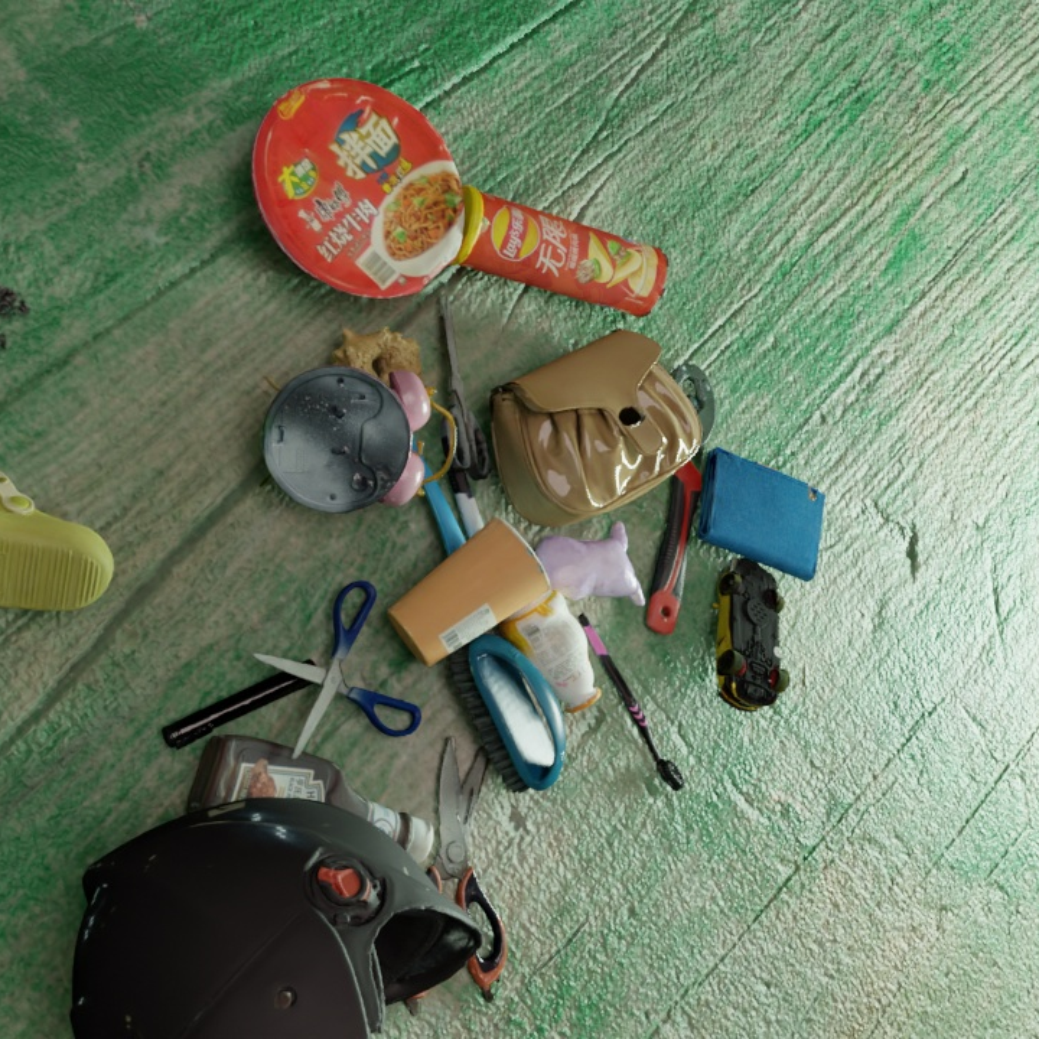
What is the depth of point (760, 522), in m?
1.289
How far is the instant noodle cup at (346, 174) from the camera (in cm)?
112.6
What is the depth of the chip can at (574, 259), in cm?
122.1
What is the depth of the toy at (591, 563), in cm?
120.0
